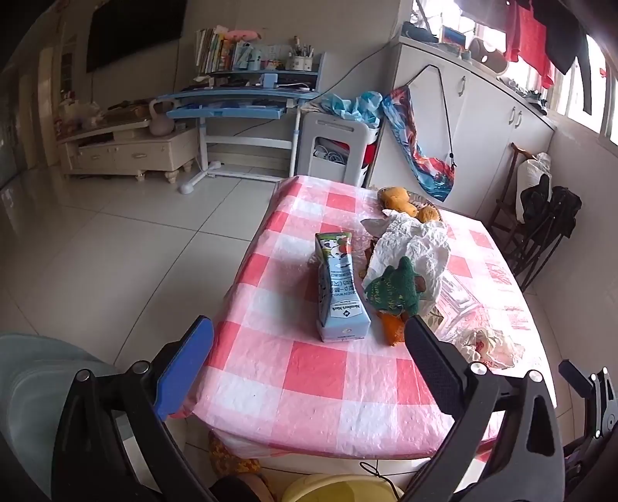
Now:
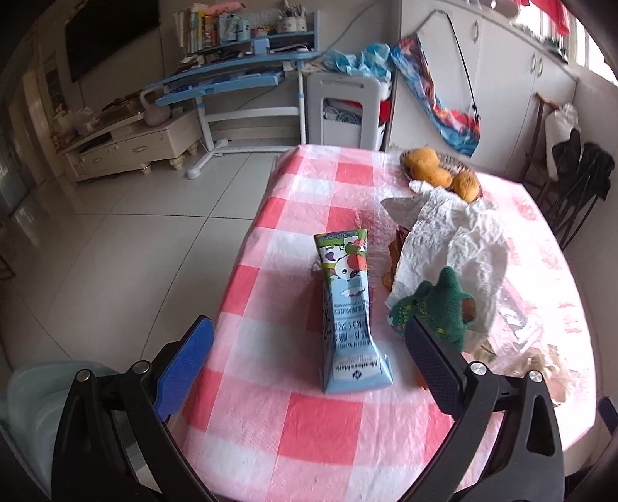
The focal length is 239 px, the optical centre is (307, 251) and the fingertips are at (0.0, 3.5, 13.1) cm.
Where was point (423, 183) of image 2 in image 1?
[393, 210]
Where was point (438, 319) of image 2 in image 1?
[398, 288]
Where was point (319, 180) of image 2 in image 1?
[313, 204]
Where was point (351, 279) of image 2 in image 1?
[342, 258]
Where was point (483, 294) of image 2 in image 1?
[430, 276]
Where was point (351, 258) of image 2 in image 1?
[341, 247]
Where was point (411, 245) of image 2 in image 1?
[381, 246]
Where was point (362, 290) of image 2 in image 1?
[350, 264]
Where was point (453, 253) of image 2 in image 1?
[409, 251]
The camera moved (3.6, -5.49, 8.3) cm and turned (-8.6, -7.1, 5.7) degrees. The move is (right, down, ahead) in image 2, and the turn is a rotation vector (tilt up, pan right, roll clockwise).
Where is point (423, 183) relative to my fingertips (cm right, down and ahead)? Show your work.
Match in image 1: (393, 210)
Lens distortion: too large to triangulate
Depth by eye ≈ 25.5 cm
Right of the camera ≈ 14.1 cm
Down from the camera ≈ -8.2 cm
From the fingertips = (right, down, depth) - fingertips = (14.1, -8.2, 25.5) - (0.0, 3.5, 13.1) = (14.1, -11.7, 12.4) cm
Would closing now pinch that exact spot? no
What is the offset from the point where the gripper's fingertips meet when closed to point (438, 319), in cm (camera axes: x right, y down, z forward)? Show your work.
Match in image 1: (398, 288)
Lens distortion: too large to triangulate
Depth by eye ≈ 14.1 cm
Right of the camera ≈ 9.0 cm
Down from the camera ≈ 4.7 cm
From the fingertips = (right, down, depth) - fingertips = (9.0, 4.7, 14.1) - (0.0, 3.5, 13.1) = (9.0, 1.2, 1.0) cm
Would closing now pinch that exact spot? no
